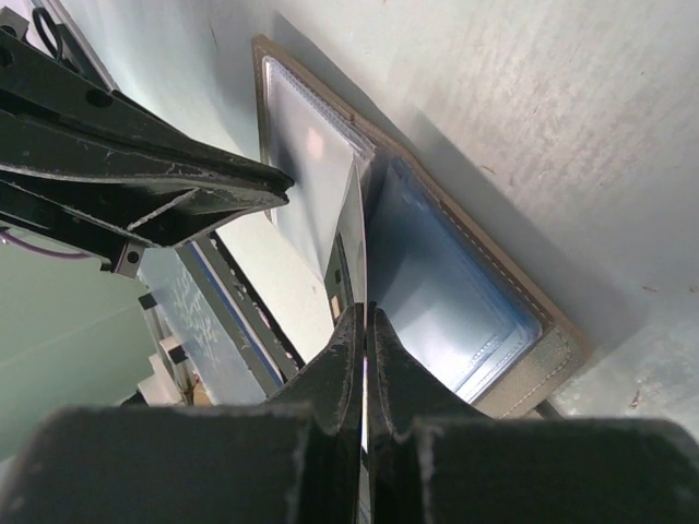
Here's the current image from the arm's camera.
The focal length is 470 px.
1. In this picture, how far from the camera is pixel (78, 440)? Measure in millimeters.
Close to 32 millimeters.
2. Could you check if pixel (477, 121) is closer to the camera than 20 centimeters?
yep
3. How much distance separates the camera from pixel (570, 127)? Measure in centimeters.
It's 10.1 centimeters away.
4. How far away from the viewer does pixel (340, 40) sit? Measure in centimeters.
It's about 15.3 centimeters away.
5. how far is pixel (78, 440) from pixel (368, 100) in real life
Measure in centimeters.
About 14.0 centimeters, straight-line.
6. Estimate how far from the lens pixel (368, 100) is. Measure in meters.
Close to 0.154 meters.
